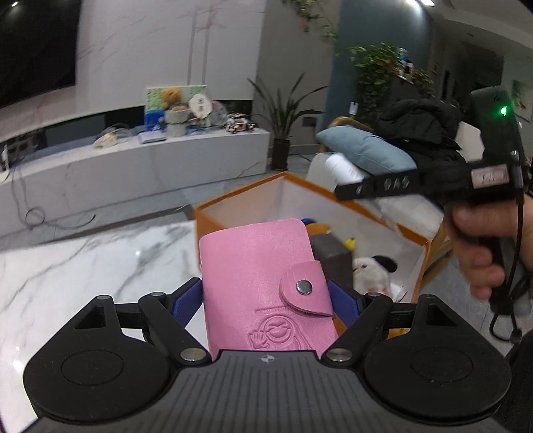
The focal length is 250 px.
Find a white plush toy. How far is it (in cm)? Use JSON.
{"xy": [370, 273], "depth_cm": 32.1}
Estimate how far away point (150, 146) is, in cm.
118.2
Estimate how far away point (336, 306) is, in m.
0.12
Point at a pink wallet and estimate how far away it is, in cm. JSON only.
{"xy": [263, 286], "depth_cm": 12.6}
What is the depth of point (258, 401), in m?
0.04
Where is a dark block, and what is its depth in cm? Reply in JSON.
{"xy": [333, 256], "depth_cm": 26.3}
